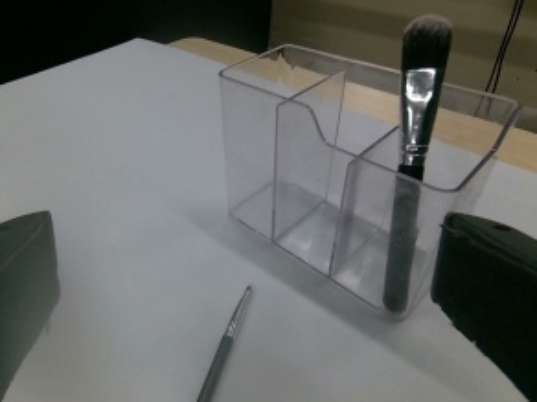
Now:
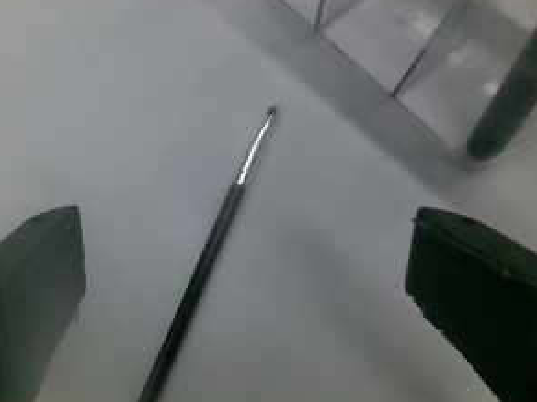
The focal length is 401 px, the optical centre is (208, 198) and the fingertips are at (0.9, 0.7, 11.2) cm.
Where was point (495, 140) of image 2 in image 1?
[398, 297]
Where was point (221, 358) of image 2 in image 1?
out of view
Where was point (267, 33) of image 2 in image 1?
[241, 245]
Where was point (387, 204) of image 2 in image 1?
[339, 348]
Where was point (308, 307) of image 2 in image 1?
out of view
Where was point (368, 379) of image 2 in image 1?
out of view
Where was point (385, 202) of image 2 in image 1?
[338, 347]
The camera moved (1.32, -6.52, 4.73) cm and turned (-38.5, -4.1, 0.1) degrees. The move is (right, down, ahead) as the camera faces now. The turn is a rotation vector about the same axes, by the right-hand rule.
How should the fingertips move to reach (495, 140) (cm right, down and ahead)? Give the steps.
Same point in image 1: (398, 297)
Lens distortion: small
Corrected for the turn = (398, 297) rotated by (38.5, 4.1, -0.1) degrees = (450, 12)
Disparity in y = 12 - 140 = -128 px
Pixels from centre = 12 - 198 = -186 px
Depth = (focal length * move down - pixels from centre * move ahead) / disparity = (401 * (-6.52) - (-186) * 4.73) / (-128) = (-2614.52 - (-879.78)) / (-128) = -1734.74 / (-128) = 13.6 cm
Right of the camera = (x - centre x) * depth / focal length = (495 - 208) * 13.6 / 401 = 9.7 cm
Down from the camera = (y - centre y) * depth / focal length = (140 - 198) * 13.6 / 401 = -2.0 cm
Offset = (right, down, depth) - fingertips = (9.7, -2.0, 13.6) - (0.9, 0.7, 11.2) = (8.8, -2.7, 2.4) cm
Would the fingertips close on that exact spot? no
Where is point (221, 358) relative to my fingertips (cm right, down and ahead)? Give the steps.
Same point in image 1: out of view, so can't triangulate
Estimated depth ~ 14.3 cm
Right of the camera = (x - centre x) * depth / focal length = (221 - 208) * 14.3 / 401 = 0.5 cm
Down from the camera = (y - centre y) * depth / focal length = (358 - 198) * 14.3 / 401 = 5.7 cm
Offset = (right, down, depth) - fingertips = (0.5, 5.7, 14.3) - (0.9, 0.7, 11.2) = (-0.4, 5.0, 3.1) cm
Would the fingertips close on that exact spot? no
